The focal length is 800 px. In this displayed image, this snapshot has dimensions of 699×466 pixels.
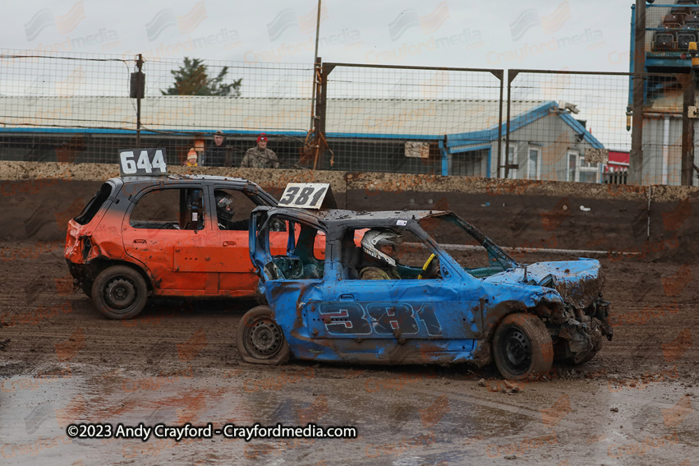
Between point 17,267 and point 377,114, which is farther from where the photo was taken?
point 377,114

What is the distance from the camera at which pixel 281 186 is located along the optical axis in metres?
14.8

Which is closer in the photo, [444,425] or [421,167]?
[444,425]

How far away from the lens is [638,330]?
29.2 feet

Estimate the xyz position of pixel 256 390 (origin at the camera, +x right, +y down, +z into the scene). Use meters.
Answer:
(-0.77, 1.30, 6.55)

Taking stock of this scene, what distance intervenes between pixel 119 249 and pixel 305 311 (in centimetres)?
334

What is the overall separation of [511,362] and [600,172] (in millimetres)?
11223

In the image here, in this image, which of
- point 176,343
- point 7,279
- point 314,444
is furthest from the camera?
point 7,279

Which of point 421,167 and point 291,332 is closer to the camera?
point 291,332

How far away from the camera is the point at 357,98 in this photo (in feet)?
51.0

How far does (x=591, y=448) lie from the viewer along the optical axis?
5.14m

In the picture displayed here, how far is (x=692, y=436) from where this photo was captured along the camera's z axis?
17.6 feet

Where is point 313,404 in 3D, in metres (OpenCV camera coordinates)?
(-0.28, 1.32, 6.14)

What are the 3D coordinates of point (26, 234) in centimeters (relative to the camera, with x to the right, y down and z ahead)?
(-600, 3, 1484)

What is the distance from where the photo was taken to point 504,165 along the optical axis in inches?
574

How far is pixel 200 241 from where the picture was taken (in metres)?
9.66

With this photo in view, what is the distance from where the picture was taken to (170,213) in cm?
1486

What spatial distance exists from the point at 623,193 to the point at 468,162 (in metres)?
3.50

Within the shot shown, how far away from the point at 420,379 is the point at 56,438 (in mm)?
3075

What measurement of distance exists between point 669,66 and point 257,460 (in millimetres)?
15339

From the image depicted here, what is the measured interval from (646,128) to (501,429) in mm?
11500

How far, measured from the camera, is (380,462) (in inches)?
193

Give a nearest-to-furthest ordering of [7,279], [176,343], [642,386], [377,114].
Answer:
1. [642,386]
2. [176,343]
3. [7,279]
4. [377,114]
